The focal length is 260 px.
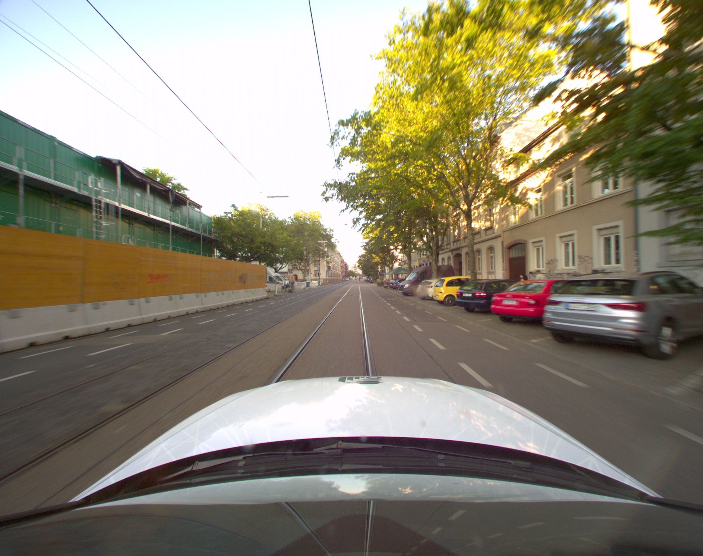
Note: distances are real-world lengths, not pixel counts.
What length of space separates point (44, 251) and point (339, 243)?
70.4 meters

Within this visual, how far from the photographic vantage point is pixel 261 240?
2935cm

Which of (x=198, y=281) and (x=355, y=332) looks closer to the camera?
(x=355, y=332)

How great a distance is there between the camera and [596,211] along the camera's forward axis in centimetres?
1173

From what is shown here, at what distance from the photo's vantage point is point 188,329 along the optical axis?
8.69 metres

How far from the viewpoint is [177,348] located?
20.7 feet

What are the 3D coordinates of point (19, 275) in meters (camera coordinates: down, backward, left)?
(-0.03, -6.65, 8.53)

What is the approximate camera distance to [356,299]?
1955 centimetres

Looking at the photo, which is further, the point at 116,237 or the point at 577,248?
the point at 116,237

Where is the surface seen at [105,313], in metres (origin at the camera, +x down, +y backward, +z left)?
(1.24, -8.88, 8.46)

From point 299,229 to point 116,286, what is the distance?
65833mm

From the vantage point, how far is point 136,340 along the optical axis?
24.1 feet

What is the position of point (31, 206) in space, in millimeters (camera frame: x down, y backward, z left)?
(-3162, -12100, 14964)

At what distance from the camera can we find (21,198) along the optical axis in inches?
459

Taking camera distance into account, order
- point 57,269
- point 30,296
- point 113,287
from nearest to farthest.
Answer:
1. point 30,296
2. point 57,269
3. point 113,287

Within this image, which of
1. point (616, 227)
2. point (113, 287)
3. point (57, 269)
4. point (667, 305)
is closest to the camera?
point (667, 305)

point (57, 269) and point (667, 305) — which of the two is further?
point (57, 269)

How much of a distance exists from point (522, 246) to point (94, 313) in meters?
23.0

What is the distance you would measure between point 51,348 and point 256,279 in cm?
1539

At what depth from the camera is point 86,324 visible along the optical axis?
821cm

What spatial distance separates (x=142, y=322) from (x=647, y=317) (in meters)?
14.6

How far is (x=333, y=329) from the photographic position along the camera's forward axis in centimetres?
796

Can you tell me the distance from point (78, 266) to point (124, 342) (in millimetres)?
3182
